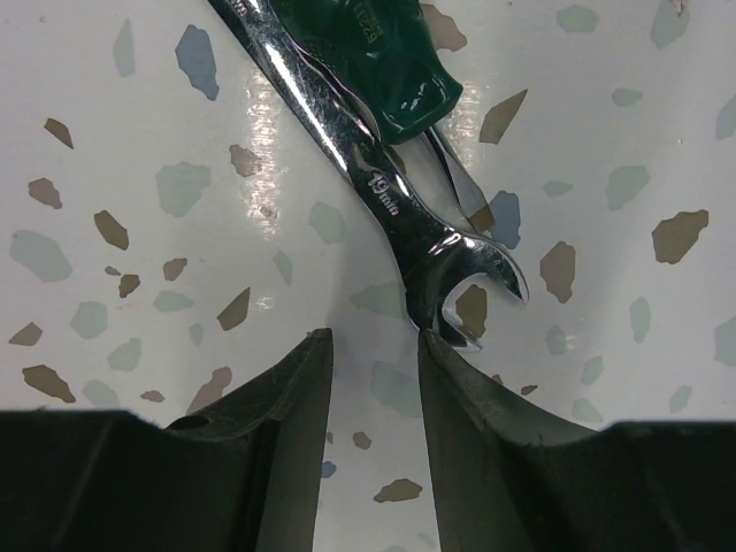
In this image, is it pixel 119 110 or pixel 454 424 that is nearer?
pixel 454 424

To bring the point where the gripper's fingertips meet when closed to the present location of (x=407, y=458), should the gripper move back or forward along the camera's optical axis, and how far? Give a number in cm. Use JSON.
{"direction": "forward", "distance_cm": 2.5}

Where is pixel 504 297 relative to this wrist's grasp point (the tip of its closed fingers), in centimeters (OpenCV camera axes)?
(4.4, -1.3, 0.3)

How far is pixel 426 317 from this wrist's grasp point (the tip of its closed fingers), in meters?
0.019

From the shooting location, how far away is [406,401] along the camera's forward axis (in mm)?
167

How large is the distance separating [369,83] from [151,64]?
0.069 metres

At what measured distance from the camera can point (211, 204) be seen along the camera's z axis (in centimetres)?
14.4

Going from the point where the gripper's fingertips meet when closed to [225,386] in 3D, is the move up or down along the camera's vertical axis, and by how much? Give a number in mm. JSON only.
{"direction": "down", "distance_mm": 20}

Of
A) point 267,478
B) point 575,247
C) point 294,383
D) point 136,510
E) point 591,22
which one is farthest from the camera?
point 575,247

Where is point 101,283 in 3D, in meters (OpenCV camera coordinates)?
(-0.094, 0.000, 0.154)

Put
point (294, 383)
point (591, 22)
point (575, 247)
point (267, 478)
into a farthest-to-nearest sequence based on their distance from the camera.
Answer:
point (575, 247)
point (591, 22)
point (294, 383)
point (267, 478)

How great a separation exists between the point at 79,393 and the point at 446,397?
0.491 ft

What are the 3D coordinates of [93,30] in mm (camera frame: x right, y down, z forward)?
(-81, -72, 128)

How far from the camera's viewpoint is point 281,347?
0.526 feet

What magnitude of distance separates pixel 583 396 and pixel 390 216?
0.097 m

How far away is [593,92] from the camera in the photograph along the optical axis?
0.429ft

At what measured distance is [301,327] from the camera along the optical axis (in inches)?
6.20

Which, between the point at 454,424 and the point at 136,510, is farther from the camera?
the point at 454,424

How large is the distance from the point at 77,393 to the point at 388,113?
15.3cm

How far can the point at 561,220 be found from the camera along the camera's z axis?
0.143 meters

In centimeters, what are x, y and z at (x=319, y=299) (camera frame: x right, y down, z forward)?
(-2.0, 0.6, 15.4)

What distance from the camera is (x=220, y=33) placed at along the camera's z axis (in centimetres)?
12.8

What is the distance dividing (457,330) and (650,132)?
85mm

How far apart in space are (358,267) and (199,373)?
2.81 inches

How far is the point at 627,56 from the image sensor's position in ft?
0.418

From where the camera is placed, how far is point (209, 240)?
0.148 m

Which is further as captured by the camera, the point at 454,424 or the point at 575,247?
the point at 575,247
